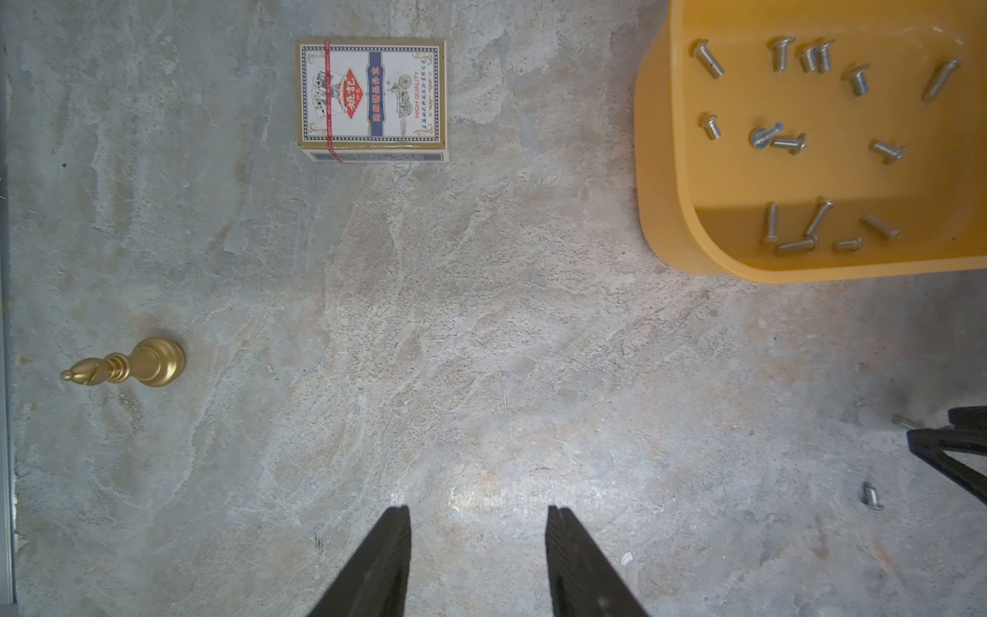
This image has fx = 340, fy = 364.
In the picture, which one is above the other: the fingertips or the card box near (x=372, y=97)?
In the picture, the card box near (x=372, y=97) is above the fingertips.
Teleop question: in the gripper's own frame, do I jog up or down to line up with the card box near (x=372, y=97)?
Shift up.
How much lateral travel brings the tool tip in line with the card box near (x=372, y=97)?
For the card box near (x=372, y=97): 6.3cm left.
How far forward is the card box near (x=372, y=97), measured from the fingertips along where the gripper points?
Estimated 17.2cm.
